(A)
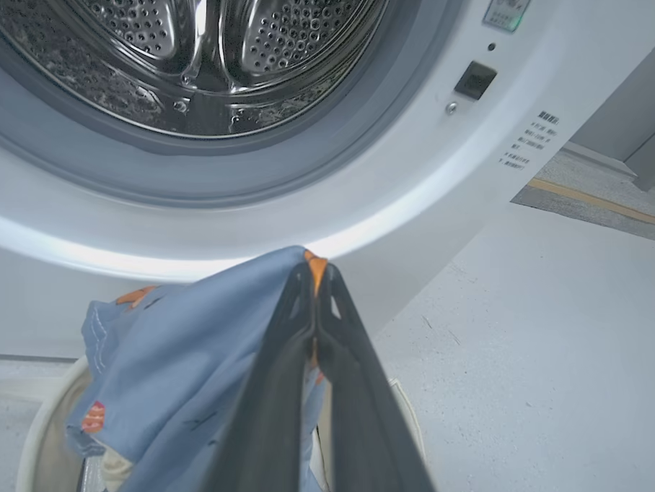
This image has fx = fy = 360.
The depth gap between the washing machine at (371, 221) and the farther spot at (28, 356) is 5 inches.
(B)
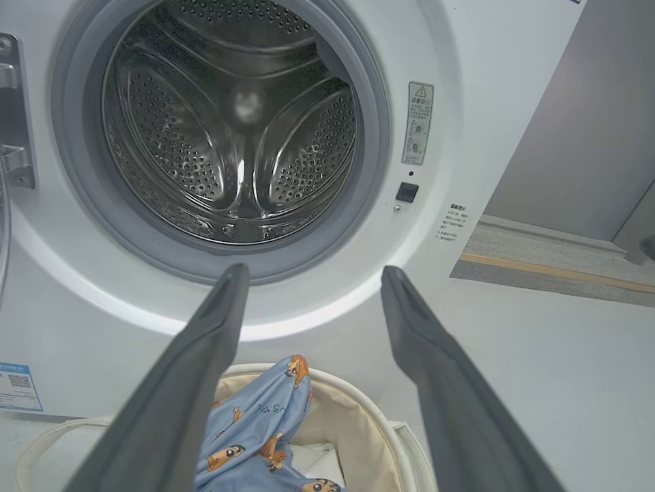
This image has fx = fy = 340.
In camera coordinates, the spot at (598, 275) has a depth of 51 inches.
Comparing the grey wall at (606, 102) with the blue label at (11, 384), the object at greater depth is the grey wall.
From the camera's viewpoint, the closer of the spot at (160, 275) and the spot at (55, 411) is the spot at (160, 275).
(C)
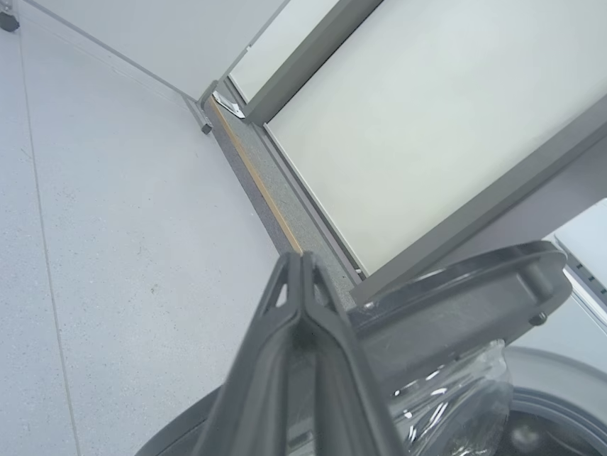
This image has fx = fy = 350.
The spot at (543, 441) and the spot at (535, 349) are 5 inches apart.
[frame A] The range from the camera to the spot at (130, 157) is 12 inches.
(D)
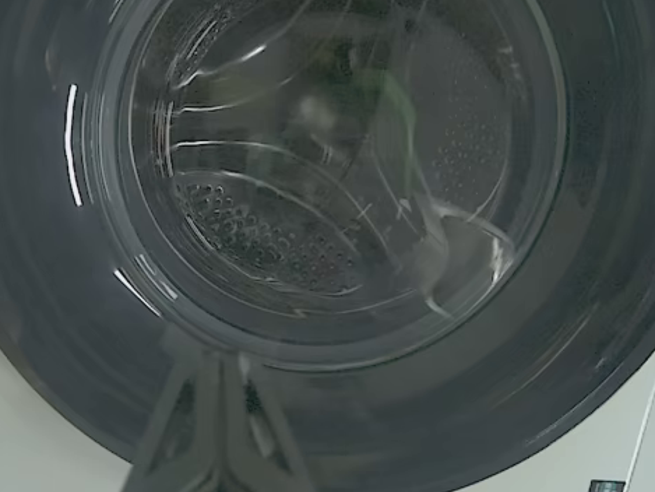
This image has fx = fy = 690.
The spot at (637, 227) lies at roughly 17 inches from the camera.
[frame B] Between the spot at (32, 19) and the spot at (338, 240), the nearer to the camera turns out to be the spot at (32, 19).
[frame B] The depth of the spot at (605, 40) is 45 inches.
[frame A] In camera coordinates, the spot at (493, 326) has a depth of 32 inches.
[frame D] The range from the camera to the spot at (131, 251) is 18 inches.
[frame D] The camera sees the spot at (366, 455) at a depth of 18 inches.
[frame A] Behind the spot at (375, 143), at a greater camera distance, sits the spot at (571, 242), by 35 inches.
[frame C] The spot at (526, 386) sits 19 inches from the camera.
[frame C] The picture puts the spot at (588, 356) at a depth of 18 inches.
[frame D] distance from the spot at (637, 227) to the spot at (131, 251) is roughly 13 inches
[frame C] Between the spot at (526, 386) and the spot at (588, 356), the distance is 4 inches.
